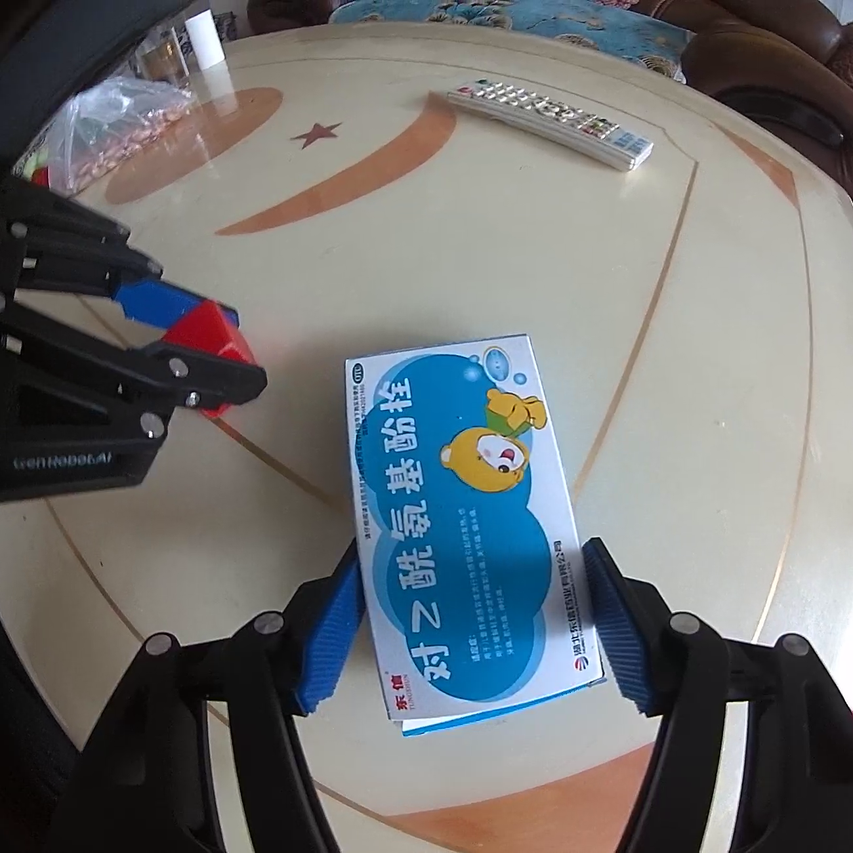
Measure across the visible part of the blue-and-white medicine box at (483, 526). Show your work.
Physical size ≈ 5.9 cm
Endpoints: (360, 552), (570, 509)
Size in pixels = √((570 − 360)² + (552 − 509)²) = 214 px
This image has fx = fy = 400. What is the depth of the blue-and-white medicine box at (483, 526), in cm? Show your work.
Distance = focal length × physical size / size in pixels = 400 × 5.9 / 214 = 11.0 cm
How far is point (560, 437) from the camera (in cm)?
14.3
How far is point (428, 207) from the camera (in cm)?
17.7
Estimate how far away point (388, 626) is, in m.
0.10
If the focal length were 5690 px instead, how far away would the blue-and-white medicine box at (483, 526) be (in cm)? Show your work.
Distance = focal length × physical size / size in pixels = 5690 × 5.9 / 214 = 156.9 cm
